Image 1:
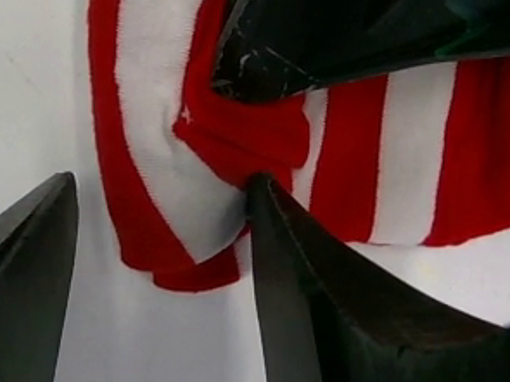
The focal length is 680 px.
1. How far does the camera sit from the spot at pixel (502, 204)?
From the lens, the spot at pixel (502, 204) is about 16.9 centimeters away.
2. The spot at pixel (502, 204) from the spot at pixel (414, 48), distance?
A string stretched from the spot at pixel (502, 204) to the spot at pixel (414, 48) would measure 6.2 centimeters.
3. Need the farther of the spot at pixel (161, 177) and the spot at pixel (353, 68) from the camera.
Comparing how far the spot at pixel (161, 177) and the spot at pixel (353, 68) are from the camera, the farther is the spot at pixel (161, 177).
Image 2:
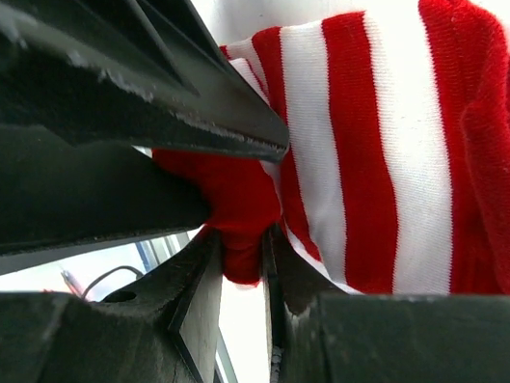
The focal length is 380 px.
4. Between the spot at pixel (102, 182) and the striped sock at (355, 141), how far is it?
A straight line from the striped sock at (355, 141) to the spot at pixel (102, 182) would be 6.9 centimeters long.
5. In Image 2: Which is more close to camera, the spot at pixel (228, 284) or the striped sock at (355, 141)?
Comparing how far the spot at pixel (228, 284) and the striped sock at (355, 141) are from the camera, the nearer is the striped sock at (355, 141).
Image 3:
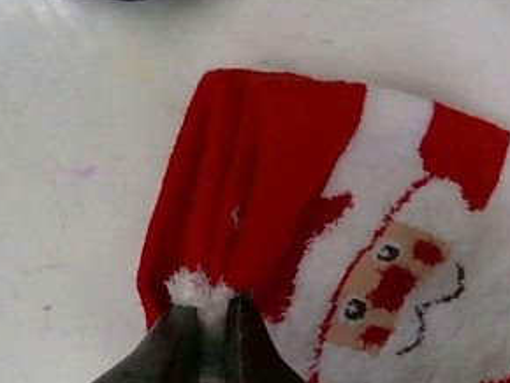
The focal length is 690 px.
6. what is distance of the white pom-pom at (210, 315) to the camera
The depth of the white pom-pom at (210, 315) is 13.6 centimeters.
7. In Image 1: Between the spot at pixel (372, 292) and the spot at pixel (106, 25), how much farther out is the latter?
From the viewpoint, the spot at pixel (106, 25) is farther than the spot at pixel (372, 292) by approximately 5.0 centimeters.
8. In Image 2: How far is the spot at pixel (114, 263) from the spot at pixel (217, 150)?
The spot at pixel (114, 263) and the spot at pixel (217, 150) are 35.2 centimeters apart.
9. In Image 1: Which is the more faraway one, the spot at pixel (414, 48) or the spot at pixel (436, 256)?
Between the spot at pixel (436, 256) and the spot at pixel (414, 48), the one that lies farther from the camera is the spot at pixel (436, 256).
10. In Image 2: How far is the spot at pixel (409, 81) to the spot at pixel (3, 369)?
The estimated distance from the spot at pixel (3, 369) to the spot at pixel (409, 81) is 8.9 centimeters.
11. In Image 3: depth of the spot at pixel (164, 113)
From where the picture was taken, the spot at pixel (164, 113) is about 15.3 centimeters away.
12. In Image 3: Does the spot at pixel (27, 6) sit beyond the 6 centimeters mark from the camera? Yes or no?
Yes
